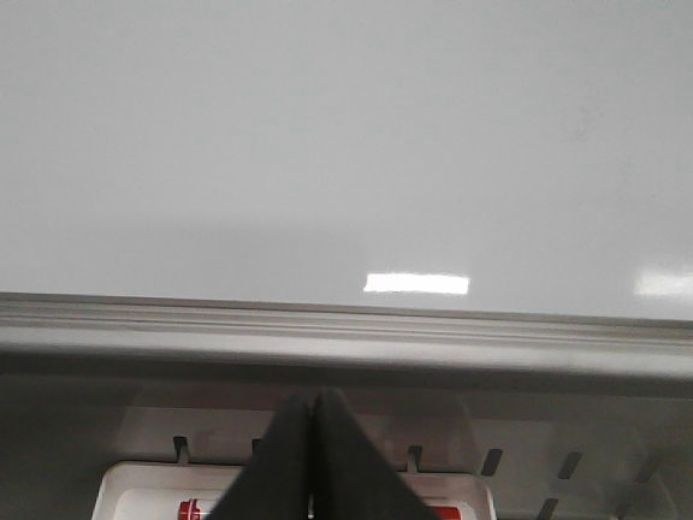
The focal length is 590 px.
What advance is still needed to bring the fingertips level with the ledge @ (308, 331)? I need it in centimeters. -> 8.2
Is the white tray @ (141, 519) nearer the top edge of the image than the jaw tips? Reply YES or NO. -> NO
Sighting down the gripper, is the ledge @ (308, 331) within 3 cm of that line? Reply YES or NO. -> YES
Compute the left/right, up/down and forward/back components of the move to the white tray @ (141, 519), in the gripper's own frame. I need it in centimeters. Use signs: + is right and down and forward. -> (-8.8, 15.6, 14.8)
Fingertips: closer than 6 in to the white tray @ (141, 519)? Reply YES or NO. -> NO
